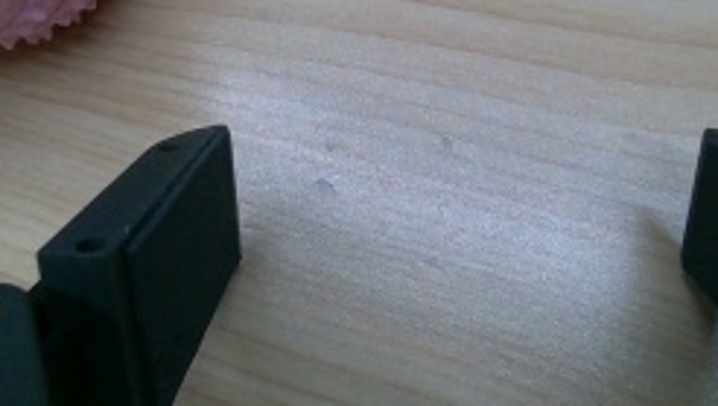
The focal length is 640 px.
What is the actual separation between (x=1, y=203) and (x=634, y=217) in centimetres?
10.6

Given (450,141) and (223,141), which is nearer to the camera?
(223,141)

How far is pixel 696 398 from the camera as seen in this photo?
9.1 centimetres

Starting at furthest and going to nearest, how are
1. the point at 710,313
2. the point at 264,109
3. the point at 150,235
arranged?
the point at 264,109 → the point at 710,313 → the point at 150,235

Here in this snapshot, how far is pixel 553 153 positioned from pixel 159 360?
0.071m

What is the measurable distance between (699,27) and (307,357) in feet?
0.309

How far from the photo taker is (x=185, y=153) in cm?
7.9

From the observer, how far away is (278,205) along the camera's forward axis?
0.354ft

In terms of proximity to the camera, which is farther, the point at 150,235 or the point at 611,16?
the point at 611,16

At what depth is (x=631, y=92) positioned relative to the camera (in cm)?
11.1

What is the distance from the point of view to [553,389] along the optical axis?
0.306 feet

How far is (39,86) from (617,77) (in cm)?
10.7

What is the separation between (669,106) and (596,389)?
0.052 m

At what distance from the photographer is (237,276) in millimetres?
105

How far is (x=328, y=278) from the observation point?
10.2cm

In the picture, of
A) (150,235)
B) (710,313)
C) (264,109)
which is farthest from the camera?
(264,109)

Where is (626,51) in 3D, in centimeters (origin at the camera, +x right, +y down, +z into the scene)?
(5.1, -2.9, 11.5)

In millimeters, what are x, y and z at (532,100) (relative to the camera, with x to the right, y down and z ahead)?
(32, -19, 112)

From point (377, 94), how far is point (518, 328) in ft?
0.156

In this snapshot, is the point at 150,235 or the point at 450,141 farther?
the point at 450,141

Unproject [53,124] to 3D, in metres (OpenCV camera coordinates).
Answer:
(-0.055, -0.014, 0.118)

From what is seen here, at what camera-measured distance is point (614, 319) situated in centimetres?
9.6

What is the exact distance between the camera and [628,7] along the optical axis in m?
0.118
